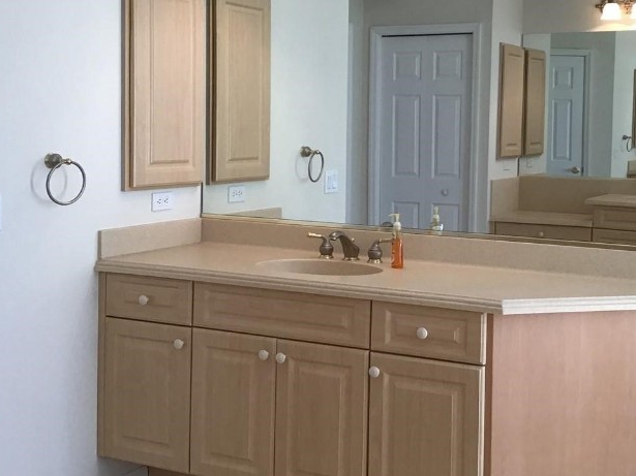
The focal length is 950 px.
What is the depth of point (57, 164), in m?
3.094
